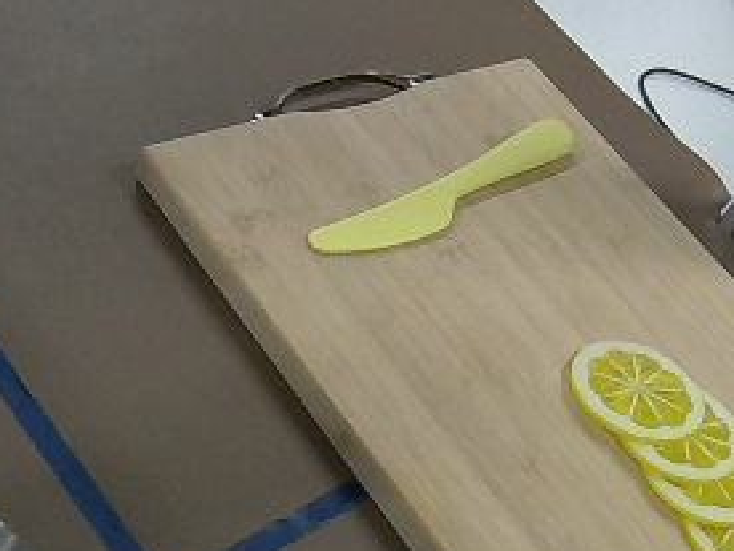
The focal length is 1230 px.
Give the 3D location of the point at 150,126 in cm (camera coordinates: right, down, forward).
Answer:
(-9.5, -6.5, 55.7)

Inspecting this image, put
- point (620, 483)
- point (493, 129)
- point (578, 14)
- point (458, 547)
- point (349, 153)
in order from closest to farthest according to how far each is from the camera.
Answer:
point (458, 547)
point (620, 483)
point (349, 153)
point (493, 129)
point (578, 14)

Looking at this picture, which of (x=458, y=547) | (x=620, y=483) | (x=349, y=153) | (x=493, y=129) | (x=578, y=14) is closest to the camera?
(x=458, y=547)

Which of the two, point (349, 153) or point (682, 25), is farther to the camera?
point (682, 25)

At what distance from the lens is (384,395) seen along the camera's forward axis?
18.78 inches

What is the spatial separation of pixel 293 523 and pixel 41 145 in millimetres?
198

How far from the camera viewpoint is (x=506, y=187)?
1.911 ft

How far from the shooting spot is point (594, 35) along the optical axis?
0.931 m

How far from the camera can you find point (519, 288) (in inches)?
21.32

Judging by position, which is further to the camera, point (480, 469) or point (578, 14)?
point (578, 14)

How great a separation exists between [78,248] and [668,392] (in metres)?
0.251

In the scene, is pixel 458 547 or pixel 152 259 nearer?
pixel 458 547

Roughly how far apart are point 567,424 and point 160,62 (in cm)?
25.4

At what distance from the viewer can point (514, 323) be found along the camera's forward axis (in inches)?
20.69

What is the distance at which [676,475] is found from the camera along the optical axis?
484 millimetres

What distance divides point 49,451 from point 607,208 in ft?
0.976

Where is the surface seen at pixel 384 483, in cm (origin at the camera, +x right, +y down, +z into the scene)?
(0.6, 7.7, 45.5)

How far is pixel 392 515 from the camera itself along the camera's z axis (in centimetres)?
45.5

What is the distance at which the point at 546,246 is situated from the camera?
565 millimetres

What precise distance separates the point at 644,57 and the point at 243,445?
587 mm

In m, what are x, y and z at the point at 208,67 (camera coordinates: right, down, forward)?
(-0.074, -0.097, 0.596)

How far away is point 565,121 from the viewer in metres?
0.629

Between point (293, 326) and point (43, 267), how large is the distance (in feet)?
0.324
